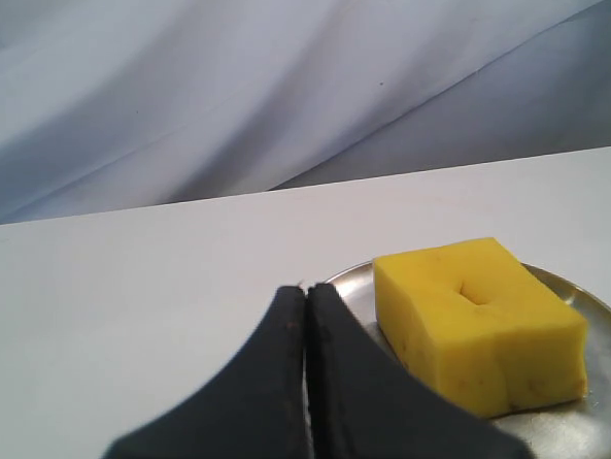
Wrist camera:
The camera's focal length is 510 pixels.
> Depth to the sponge at (478, 323), please. Report lengths in inches. Tell me briefly.
Approximately 9.3 inches.
> Is the surface at (312, 53) nearer the camera than the plate at (597, 447) is?
No
> How far does the camera sit from the surface at (267, 65)? Report lengths in inches. Tell me briefly.
Its depth is about 25.6 inches.
> How far from the camera would you say the surface at (407, 354) is? Report lengths in inches. Tell me briefly.
Approximately 10.6 inches.
> Which is farther out, the surface at (96, 163) or the surface at (579, 378)? Tell me briefly.
The surface at (96, 163) is deeper.
> For the log: distance between the plate at (597, 447) and the sponge at (478, 323)? Report lengths in inches. Tell me briefly.
approx 2.8 inches
> The surface at (18, 315) and the surface at (267, 65): distance? Report lengths in inches. Tell me briefly.
Roughly 16.1 inches in a straight line.
> the depth at the surface at (234, 374)? Report lengths in inches. Tell me briefly.
It's roughly 3.1 inches from the lens.
